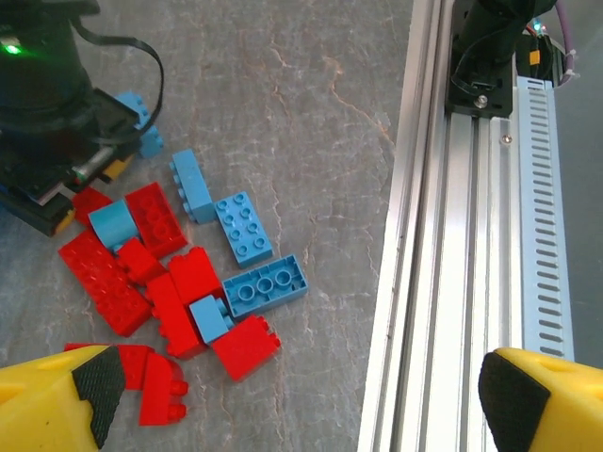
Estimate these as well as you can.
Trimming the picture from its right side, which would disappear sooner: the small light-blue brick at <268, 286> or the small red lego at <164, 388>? the small light-blue brick
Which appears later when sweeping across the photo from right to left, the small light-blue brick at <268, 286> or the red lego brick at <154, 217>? the red lego brick
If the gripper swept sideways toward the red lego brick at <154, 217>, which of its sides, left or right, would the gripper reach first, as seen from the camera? right
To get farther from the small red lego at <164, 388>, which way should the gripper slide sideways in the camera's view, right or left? right
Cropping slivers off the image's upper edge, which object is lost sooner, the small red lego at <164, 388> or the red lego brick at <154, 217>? the red lego brick
